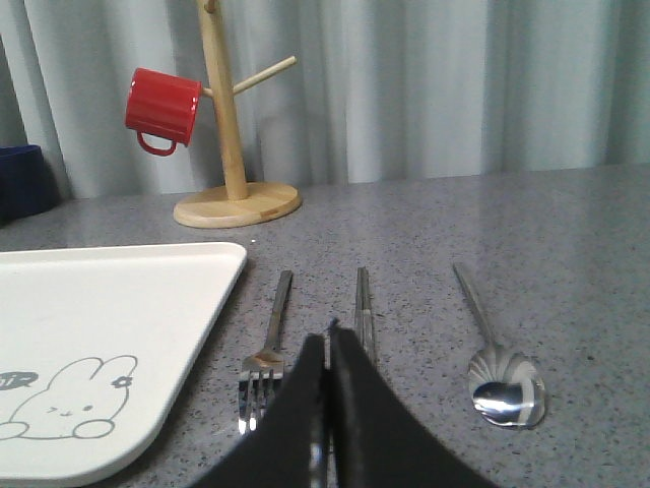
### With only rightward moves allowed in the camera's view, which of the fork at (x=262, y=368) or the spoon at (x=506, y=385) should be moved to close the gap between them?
the fork

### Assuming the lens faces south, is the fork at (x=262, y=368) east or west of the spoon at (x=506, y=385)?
east

